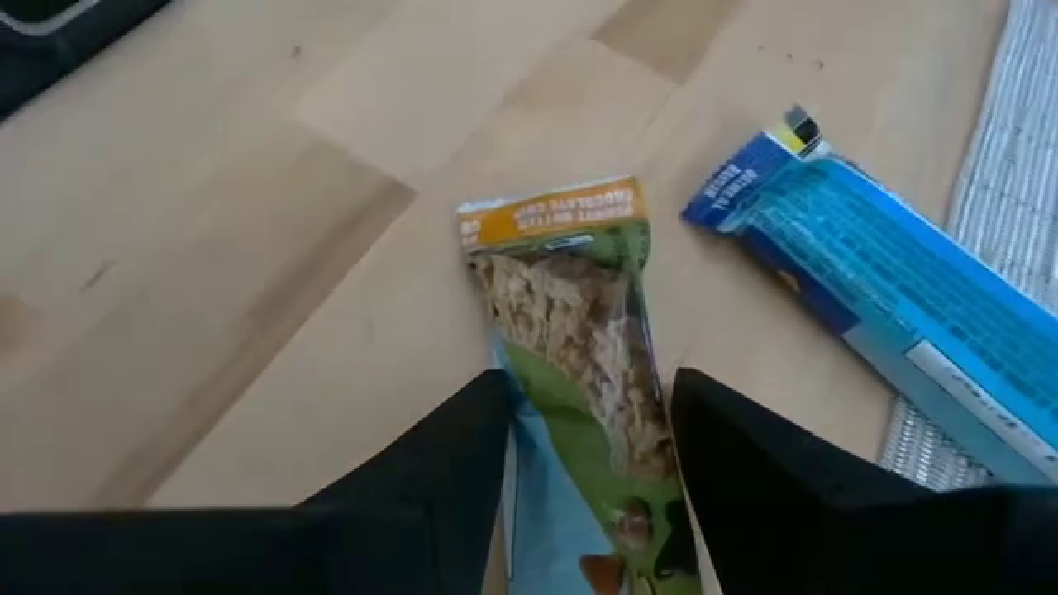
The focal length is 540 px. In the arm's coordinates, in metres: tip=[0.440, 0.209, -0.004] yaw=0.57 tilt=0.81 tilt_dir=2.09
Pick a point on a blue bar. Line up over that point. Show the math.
Blue bar: at (875, 271)
Spot straight below the gripper: (591, 389)
Gap right in the picture ≈ 0.061 m
Gap up in the picture ≈ 0.025 m
Picture right, in the arm's axes = (cos(yaw), sin(yaw)) = (cos(0.57), sin(0.57)) = (0.842, 0.540)
Picture up, in the arm's axes = (-sin(yaw), cos(yaw)) = (-0.540, 0.842)
Move = gap right × picture right + gap up × picture up = 0.061 × (0.842, 0.540) + 0.025 × (-0.540, 0.842) = (0.038, 0.054) m
Target = tip + move = (0.440, 0.209) + (0.038, 0.054) = (0.478, 0.263) m
Length of the move = √(0.038² + 0.054²) = 0.066 m
Already lined up (within 0.02 m)? 0.066 ≥ 0.02, so no
